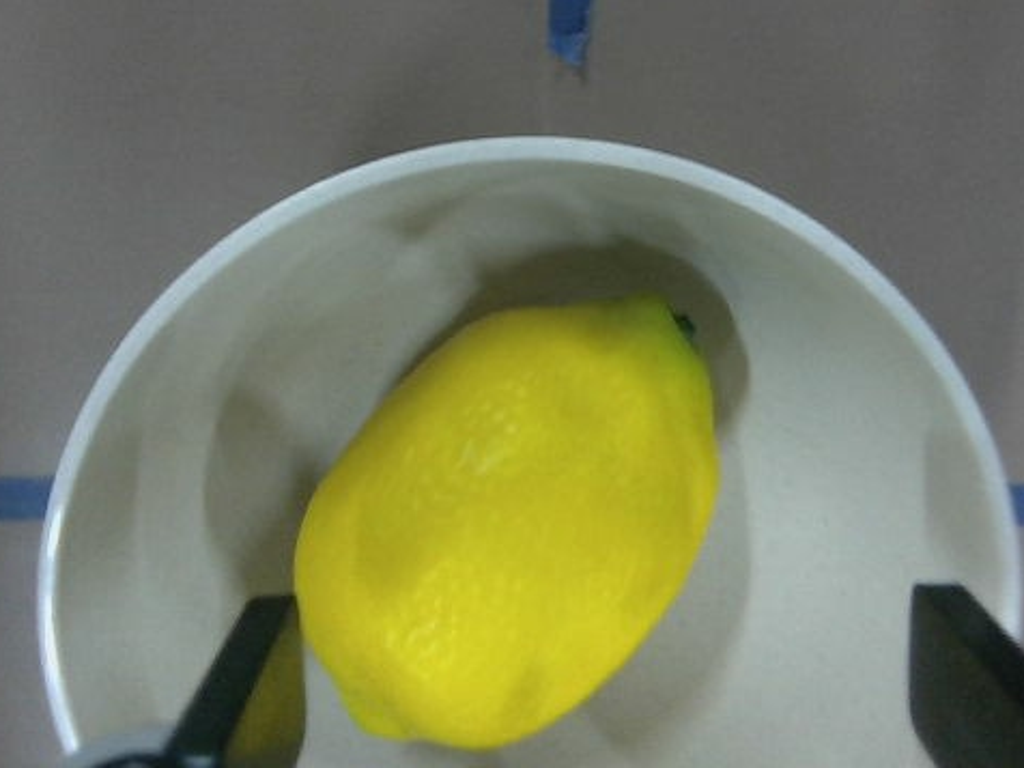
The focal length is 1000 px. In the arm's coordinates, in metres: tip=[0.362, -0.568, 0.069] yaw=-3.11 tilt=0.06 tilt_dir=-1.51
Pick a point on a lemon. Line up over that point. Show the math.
Lemon: at (504, 530)
Spot straight below the gripper: (598, 611)
Error right in the picture ~ -0.015 m
Error up in the picture ~ 0.013 m
Picture right, in the arm's axes = (cos(yaw), sin(yaw)) = (cos(-3.11), sin(-3.11)) = (-1.000, -0.032)
Picture up, in the arm's axes = (-sin(yaw), cos(yaw)) = (0.032, -1.000)
Move = error right * picture right + error up * picture up = -0.015 * (-1.000, -0.032) + 0.013 * (0.032, -1.000) = (0.015, -0.013) m
New position = tip + move = (0.362, -0.568) + (0.015, -0.013) = (0.377, -0.581) m
Length of the move = sqrt(0.015**2 + (-0.013)**2) = 0.01985 m
Lined up before moving (within 0.02 m)? 0.01985 < 0.02, so yes
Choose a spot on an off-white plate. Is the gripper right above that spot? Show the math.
Off-white plate: at (861, 478)
Spot straight below the gripper: (598, 611)
Error right in the picture ~ 0.050 m
Error up in the picture ~ 0.012 m
Picture right, in the arm's axes = (cos(yaw), sin(yaw)) = (cos(-3.11), sin(-3.11)) = (-1.000, -0.032)
Picture up, in the arm's axes = (-sin(yaw), cos(yaw)) = (0.032, -1.000)
Move = error right * picture right + error up * picture up = 0.050 * (-1.000, -0.032) + 0.012 * (0.032, -1.000) = (-0.050, -0.014) m
New position = tip + move = (0.362, -0.568) + (-0.050, -0.014) = (0.312, -0.582) m
Length of the move = sqrt((-0.050)**2 + (-0.014)**2) = 0.052 m
Lined up (within 0.02 m)? 0.052 >= 0.02, so no
